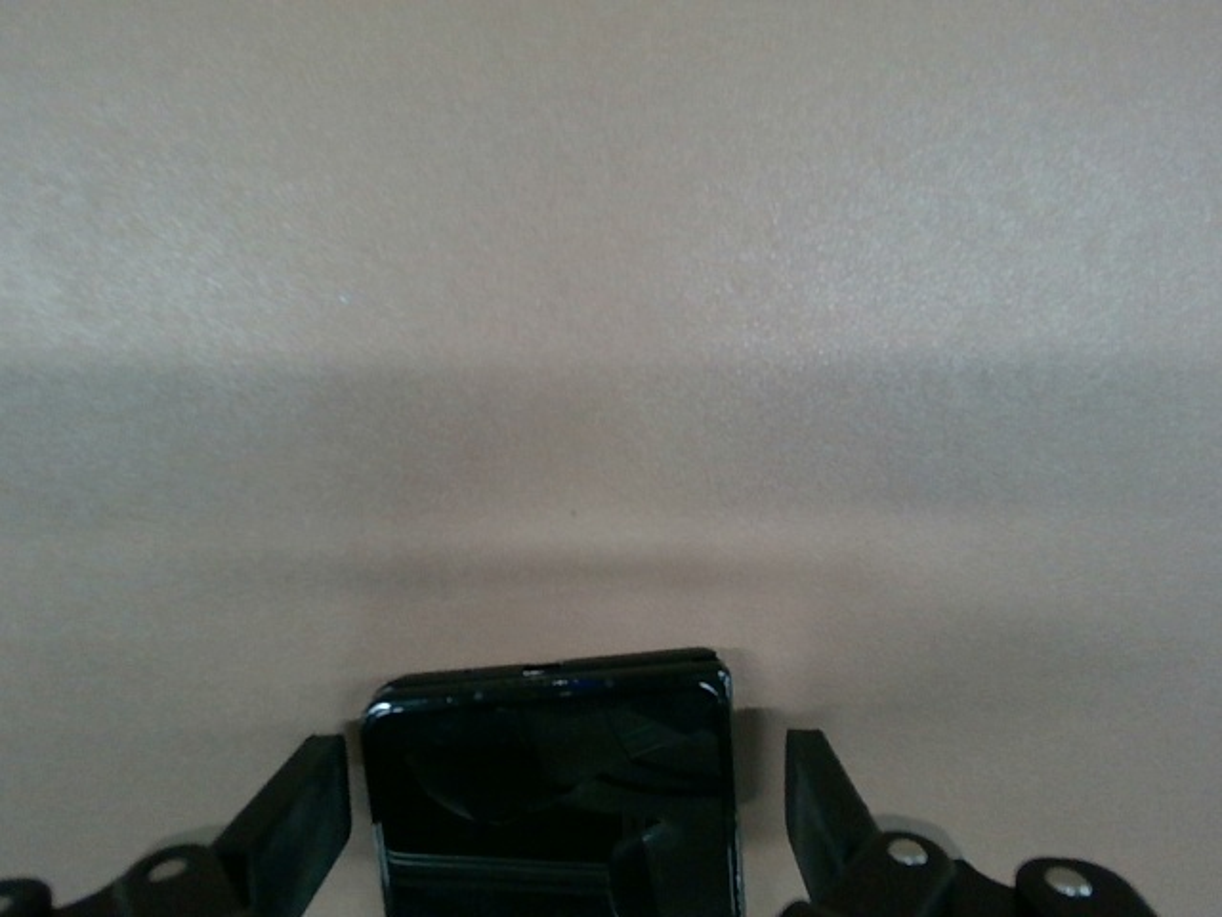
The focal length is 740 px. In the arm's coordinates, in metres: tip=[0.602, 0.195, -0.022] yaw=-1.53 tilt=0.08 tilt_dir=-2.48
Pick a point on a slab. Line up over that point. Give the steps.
Slab: at (554, 803)
Where the gripper would land: (570, 746)
Gap right in the picture ≈ -0.003 m
Gap up in the picture ≈ 0.000 m
Picture right, in the arm's axes = (cos(yaw), sin(yaw)) = (cos(-1.53), sin(-1.53)) = (0.041, -0.999)
Picture up, in the arm's axes = (-sin(yaw), cos(yaw)) = (0.999, 0.041)
Move = gap right · picture right + gap up · picture up = -0.003 · (0.041, -0.999) + 0.000 · (0.999, 0.041) = (0.000, 0.003) m
Goal = tip + move = (0.602, 0.195) + (0.000, 0.003) = (0.602, 0.198) m
Distance to move = √(0.000² + 0.003²) = 0.003 m
Already lined up (within 0.02 m)? 0.003 < 0.02, so yes
